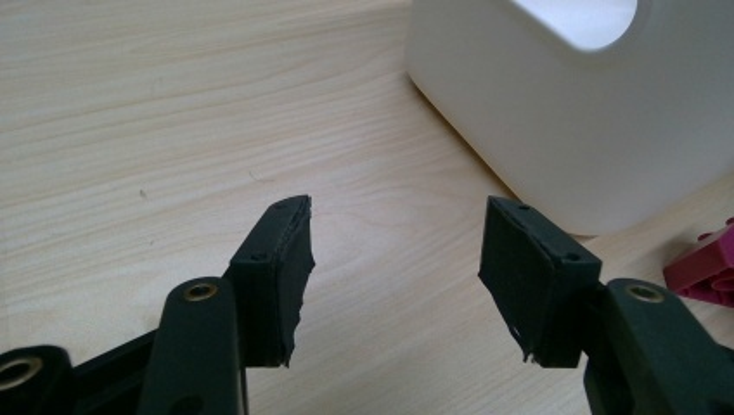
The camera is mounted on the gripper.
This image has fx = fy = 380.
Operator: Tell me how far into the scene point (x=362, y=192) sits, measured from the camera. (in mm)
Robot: Point (x=362, y=192) is at a depth of 194 millimeters.
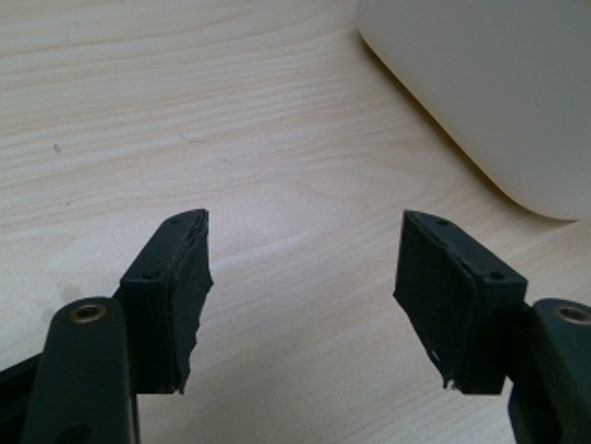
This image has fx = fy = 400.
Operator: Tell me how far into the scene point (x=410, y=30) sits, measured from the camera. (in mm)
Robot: Point (x=410, y=30) is at a depth of 189 millimeters.
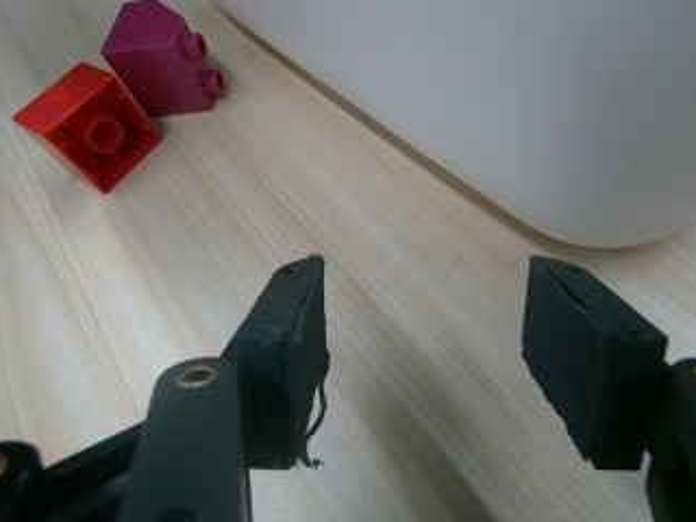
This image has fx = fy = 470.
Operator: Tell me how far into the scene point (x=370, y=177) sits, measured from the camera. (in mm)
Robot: Point (x=370, y=177) is at a depth of 163 millimeters.
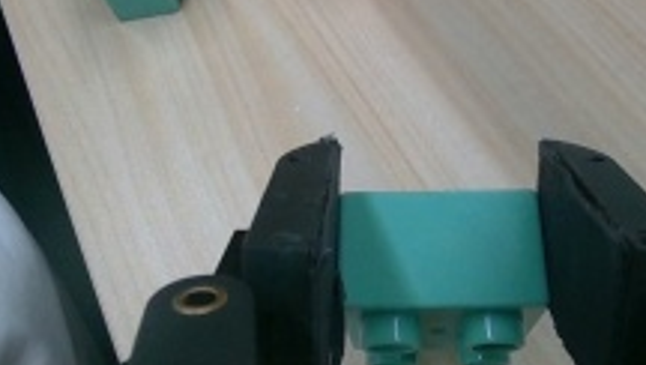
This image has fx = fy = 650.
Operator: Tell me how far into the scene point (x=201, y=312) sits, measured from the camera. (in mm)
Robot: Point (x=201, y=312) is at a depth of 68 millimeters.
